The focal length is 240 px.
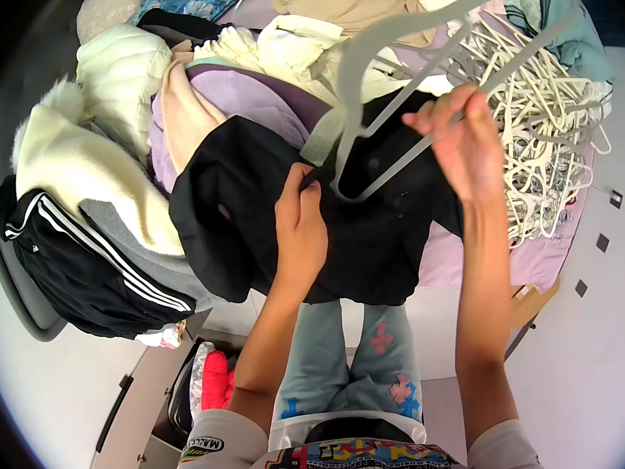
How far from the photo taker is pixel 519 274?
0.651 m

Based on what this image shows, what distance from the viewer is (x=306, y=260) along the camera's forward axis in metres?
0.245

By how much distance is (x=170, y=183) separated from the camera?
39.4cm

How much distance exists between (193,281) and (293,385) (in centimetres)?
34.9

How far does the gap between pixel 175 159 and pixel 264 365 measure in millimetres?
376

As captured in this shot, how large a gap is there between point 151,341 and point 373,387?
46.04 inches

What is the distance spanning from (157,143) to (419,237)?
634mm

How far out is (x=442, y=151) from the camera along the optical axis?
221 millimetres

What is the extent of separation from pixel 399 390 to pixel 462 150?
1.646ft

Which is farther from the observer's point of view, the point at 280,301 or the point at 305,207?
the point at 280,301

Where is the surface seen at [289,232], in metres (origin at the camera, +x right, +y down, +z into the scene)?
(-0.024, -0.002, 0.244)

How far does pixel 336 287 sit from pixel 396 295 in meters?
0.155

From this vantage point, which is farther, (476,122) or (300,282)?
(300,282)

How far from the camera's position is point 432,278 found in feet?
2.400

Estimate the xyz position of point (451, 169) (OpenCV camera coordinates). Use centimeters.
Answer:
(15.0, -7.4, 22.4)

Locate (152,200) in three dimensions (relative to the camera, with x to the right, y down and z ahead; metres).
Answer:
(-0.306, -0.066, 0.382)

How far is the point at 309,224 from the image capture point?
0.236 m

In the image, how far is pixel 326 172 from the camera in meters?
0.258

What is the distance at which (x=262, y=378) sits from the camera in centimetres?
30.3

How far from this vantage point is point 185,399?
123.2 centimetres
